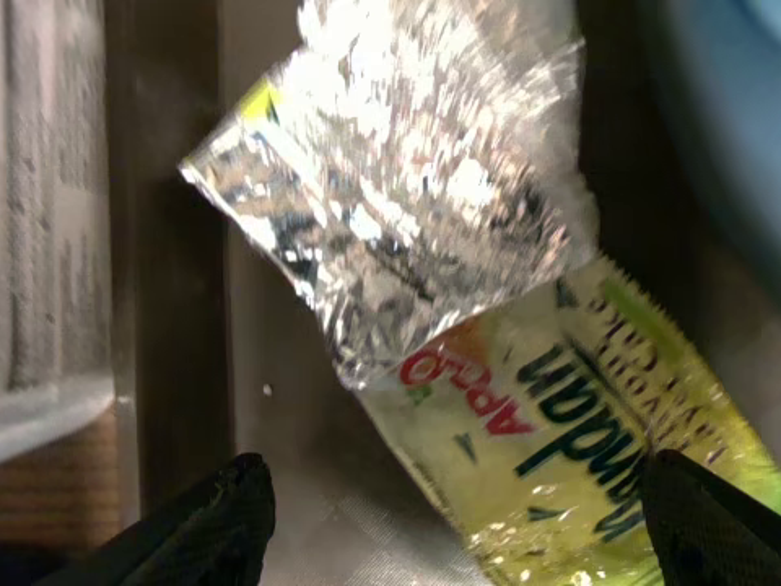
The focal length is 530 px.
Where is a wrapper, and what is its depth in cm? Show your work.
Pixel: (386, 168)
Edges: (252, 240), (578, 57)
Span in the image = sqrt((578 - 252)^2 + (240 - 57)^2) = 374 px
Real span: about 7.2 cm
Distance = focal length * real span / span in the image = 530 * 7.2 / 374 = 10.2 cm
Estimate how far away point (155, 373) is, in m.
0.108
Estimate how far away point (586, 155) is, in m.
0.106
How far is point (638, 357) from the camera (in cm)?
9.4
